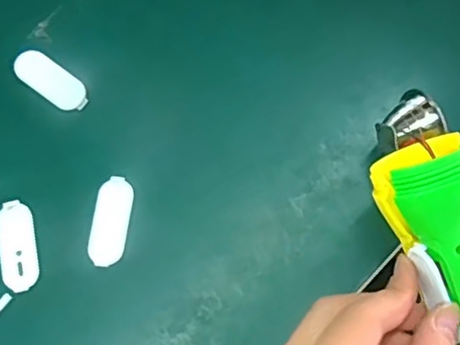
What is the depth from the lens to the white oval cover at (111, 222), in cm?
34.0
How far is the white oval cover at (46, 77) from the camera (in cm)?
36.0
